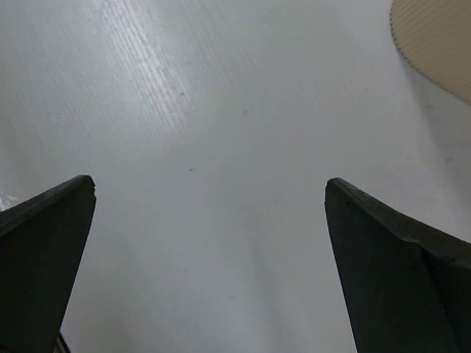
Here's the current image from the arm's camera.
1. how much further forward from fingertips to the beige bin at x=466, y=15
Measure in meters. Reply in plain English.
Around 0.150 m to go.
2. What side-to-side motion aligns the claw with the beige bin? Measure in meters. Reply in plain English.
Should be 0.165 m right.
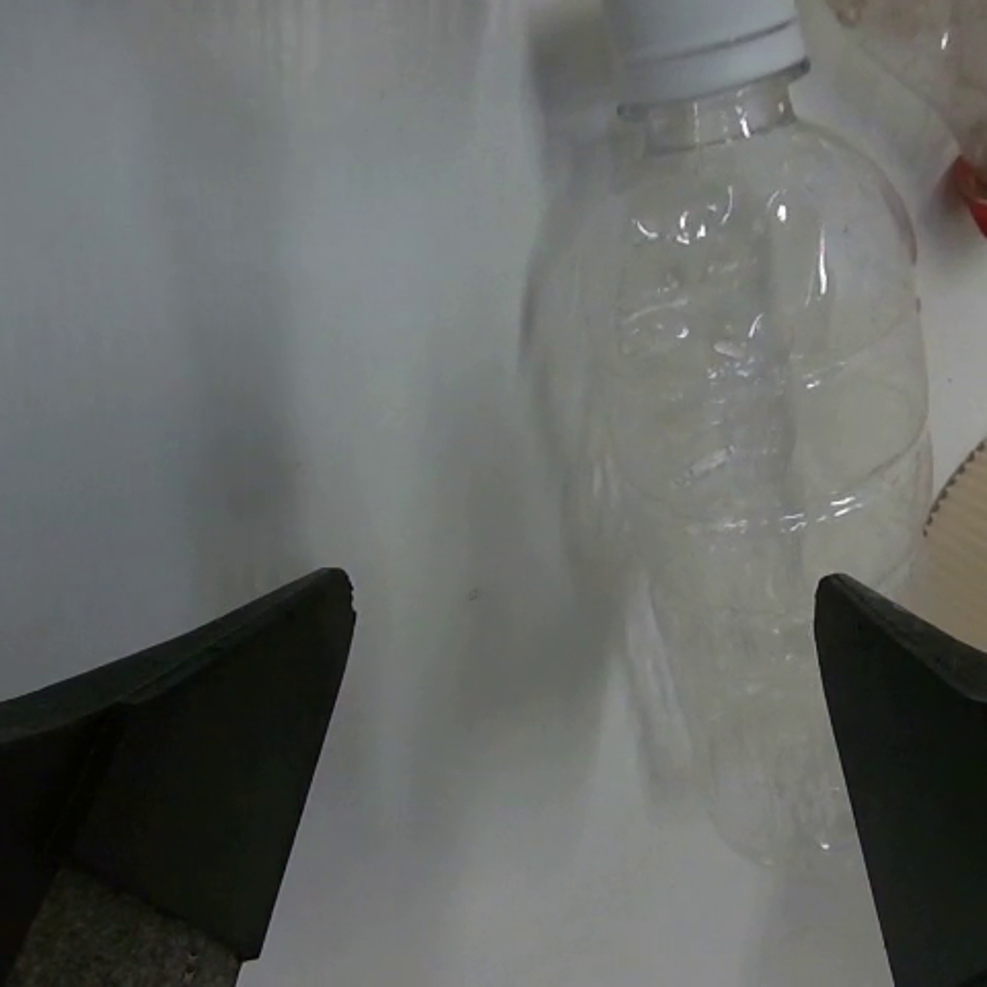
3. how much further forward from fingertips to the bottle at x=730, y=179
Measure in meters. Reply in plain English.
Around 0.046 m to go.
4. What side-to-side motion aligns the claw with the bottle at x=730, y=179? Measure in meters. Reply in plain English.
Should be 0.026 m right.
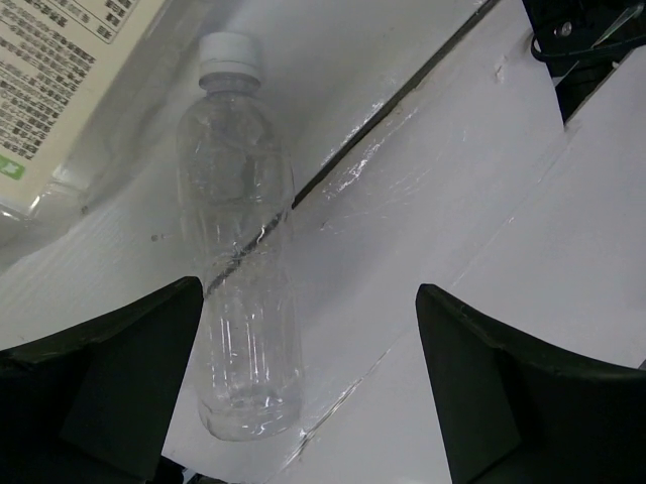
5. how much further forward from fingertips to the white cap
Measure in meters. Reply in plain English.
Around 0.142 m to go.
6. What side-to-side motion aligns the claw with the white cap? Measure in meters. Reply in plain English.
Should be 0.049 m left.
